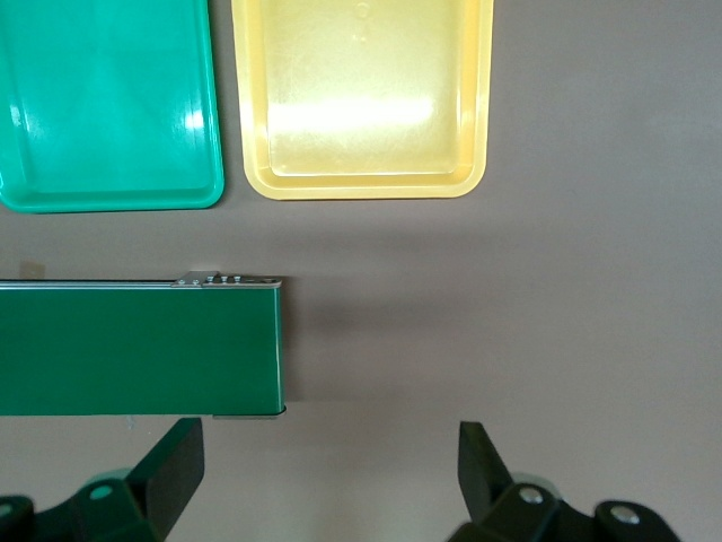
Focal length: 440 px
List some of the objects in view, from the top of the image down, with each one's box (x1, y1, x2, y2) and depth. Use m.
yellow plastic tray: [232, 0, 493, 200], 0.481 m
green plastic tray: [0, 0, 223, 212], 0.478 m
green metal box: [0, 272, 284, 417], 0.474 m

